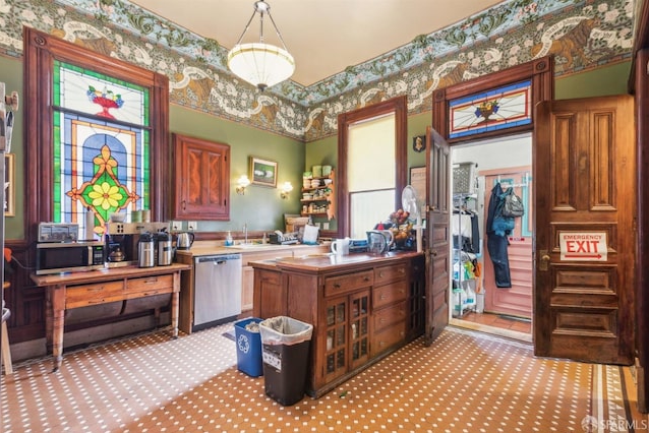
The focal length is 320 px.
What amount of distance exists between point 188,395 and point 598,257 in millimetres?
3550

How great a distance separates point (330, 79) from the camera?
4.93 metres

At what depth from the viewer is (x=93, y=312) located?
3.01 metres

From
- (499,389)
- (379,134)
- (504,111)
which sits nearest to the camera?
(499,389)

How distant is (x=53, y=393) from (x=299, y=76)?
4546mm

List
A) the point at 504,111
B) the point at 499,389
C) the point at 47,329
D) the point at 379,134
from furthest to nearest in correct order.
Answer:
the point at 379,134, the point at 504,111, the point at 47,329, the point at 499,389

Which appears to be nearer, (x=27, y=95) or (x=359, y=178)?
(x=27, y=95)

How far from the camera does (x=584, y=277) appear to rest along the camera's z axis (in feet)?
9.26

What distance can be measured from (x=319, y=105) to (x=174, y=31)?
244 cm

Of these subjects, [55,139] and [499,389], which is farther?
[55,139]

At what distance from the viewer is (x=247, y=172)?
16.0 ft

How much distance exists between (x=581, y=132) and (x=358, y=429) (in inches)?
120

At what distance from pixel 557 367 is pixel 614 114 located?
7.39 feet

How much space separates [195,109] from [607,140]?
14.8 ft

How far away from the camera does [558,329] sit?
289 centimetres

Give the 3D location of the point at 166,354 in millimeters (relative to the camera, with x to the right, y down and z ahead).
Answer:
(-1505, 1312, 3031)

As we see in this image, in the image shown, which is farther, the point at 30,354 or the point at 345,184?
the point at 345,184

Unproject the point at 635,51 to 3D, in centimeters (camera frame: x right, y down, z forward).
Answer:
(230, -122, 236)

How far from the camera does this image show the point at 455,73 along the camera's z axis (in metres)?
3.96

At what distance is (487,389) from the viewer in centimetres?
242

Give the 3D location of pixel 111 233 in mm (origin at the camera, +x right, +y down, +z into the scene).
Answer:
(-2173, 171, 3250)

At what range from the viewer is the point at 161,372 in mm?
2660

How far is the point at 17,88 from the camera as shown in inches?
117
